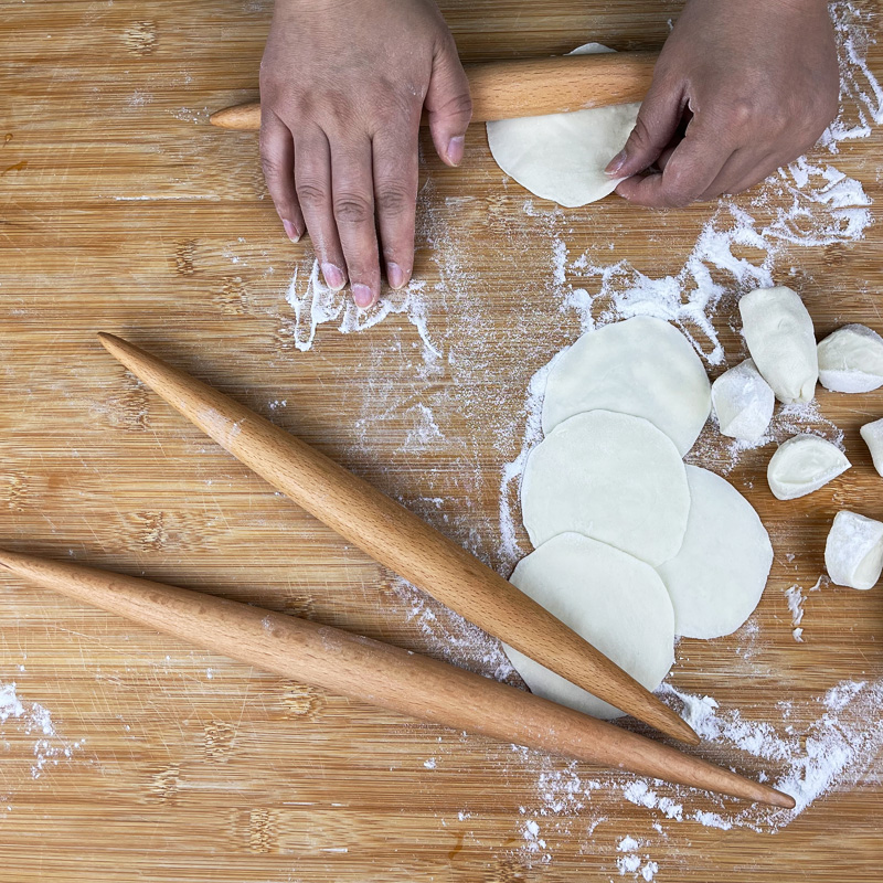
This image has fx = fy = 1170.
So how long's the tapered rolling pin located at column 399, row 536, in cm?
38.3

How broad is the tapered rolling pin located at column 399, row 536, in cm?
3.1

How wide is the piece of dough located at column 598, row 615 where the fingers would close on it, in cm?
9.3

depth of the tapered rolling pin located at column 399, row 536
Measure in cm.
62.5

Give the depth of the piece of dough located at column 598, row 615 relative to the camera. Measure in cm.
64.5

